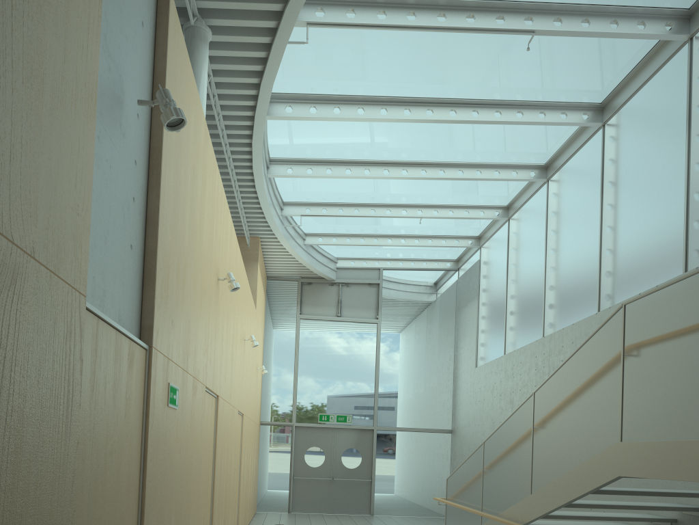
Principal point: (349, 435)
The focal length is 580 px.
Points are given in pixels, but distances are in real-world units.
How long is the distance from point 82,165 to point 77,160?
0.18 ft

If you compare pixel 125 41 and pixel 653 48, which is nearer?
pixel 125 41

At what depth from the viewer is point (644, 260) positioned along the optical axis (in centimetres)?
666

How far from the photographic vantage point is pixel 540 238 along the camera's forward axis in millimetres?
9584

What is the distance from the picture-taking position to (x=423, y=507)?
1426 cm

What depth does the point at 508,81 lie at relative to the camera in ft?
23.2

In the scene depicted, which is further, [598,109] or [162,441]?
[598,109]

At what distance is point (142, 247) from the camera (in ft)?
10.6

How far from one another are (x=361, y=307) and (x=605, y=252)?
743cm

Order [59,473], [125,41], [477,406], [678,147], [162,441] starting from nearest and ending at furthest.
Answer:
[59,473]
[125,41]
[162,441]
[678,147]
[477,406]

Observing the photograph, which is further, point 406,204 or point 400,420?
point 400,420

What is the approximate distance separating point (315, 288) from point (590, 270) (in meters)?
7.64

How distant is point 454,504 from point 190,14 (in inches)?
238

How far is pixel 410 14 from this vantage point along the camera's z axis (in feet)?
19.2

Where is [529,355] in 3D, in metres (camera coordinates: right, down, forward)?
(3.03, -1.37, 9.77)

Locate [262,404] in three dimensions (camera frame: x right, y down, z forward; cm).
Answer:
(-209, -77, 1395)

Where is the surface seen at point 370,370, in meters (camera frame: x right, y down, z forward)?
(0.51, -1.60, 14.22)

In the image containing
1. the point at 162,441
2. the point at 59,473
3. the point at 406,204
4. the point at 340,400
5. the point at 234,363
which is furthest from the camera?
the point at 340,400

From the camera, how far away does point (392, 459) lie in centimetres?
1422

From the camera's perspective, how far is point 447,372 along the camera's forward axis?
14.4 m

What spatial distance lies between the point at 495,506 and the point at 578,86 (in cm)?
530

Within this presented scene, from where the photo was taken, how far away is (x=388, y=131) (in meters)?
8.18

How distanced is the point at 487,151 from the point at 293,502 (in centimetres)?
859
